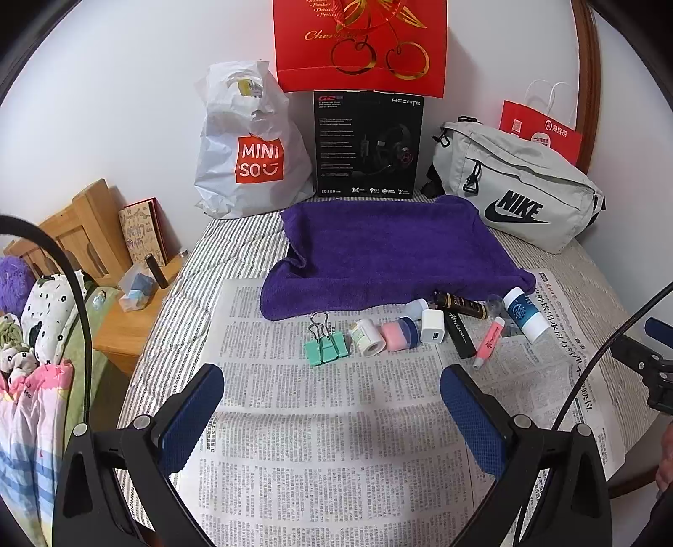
Input: Tell me how far into the scene the black flat case sits, measured from the camera. Answer in a sentence.
Output: The depth at the black flat case is 27.0 cm.
Input: Not the length, the width: how wide is the white roll? Tell me briefly.
Output: The width of the white roll is 2.9 cm.
Input: Find the depth of the purple towel. Answer in a sentence.
Output: Along the camera's viewing axis, the purple towel is 39.0 cm out.
Input: Give me the range from the camera to the grey Nike pouch. Answer in a sentence.
Output: From where the picture was taken, the grey Nike pouch is about 36.6 cm away.
Input: Which is the more faraway one, the white roll or the white Miniso bag? Answer in a sentence.
Output: Comparing the white Miniso bag and the white roll, the more distant object is the white Miniso bag.
Input: Which is the closer of the two, the white charger cube or the newspaper? Answer in a sentence.
Output: Between the newspaper and the white charger cube, the nearer to the camera turns out to be the newspaper.
